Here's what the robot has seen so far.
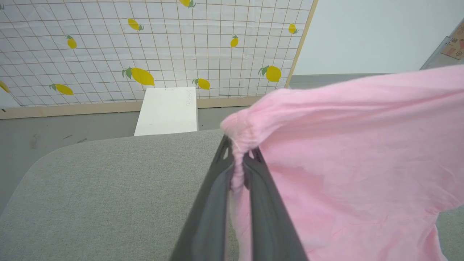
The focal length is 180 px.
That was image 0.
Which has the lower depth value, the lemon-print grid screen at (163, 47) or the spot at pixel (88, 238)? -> the spot at pixel (88, 238)
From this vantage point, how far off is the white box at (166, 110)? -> approx. 71.4 centimeters
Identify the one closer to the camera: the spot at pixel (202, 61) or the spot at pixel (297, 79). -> the spot at pixel (202, 61)
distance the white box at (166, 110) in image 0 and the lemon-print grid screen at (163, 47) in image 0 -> approx. 23.9 centimeters
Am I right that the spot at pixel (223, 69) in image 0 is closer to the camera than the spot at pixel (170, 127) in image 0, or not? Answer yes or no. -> no
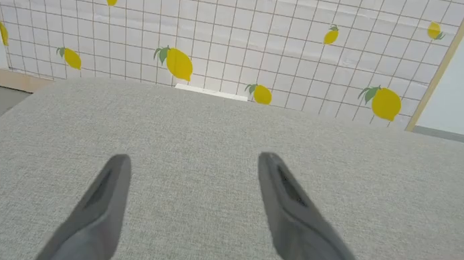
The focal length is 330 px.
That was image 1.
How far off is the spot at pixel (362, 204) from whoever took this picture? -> approx. 29.8 centimeters
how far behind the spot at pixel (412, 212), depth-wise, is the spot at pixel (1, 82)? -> approx. 69.7 centimeters
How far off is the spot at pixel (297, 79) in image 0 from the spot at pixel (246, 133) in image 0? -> approx. 113.9 centimeters
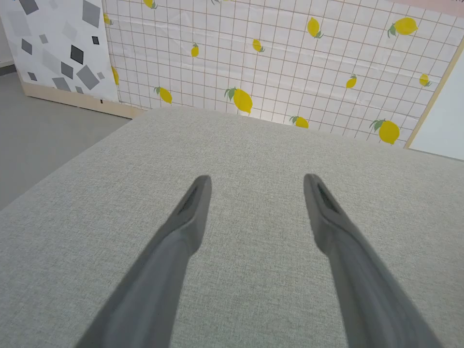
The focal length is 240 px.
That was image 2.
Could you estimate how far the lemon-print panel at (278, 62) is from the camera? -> approx. 82.3 centimeters
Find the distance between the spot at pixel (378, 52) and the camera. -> approx. 72.3 centimeters
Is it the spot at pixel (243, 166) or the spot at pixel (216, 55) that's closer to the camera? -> the spot at pixel (243, 166)
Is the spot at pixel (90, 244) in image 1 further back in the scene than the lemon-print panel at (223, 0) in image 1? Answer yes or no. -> no
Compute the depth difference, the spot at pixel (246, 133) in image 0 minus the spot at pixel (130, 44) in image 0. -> approx. -54.6 centimeters
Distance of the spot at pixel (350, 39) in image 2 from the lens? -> approx. 72.6 centimeters
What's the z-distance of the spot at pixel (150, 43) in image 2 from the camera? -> approx. 89.6 centimeters
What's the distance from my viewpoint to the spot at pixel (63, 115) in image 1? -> approx. 34.9 centimeters
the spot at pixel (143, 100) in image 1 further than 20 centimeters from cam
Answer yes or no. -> yes
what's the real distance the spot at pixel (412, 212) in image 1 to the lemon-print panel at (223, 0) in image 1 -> approx. 70.1 centimeters
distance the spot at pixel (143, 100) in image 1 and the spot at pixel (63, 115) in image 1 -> approx. 10.0 centimeters
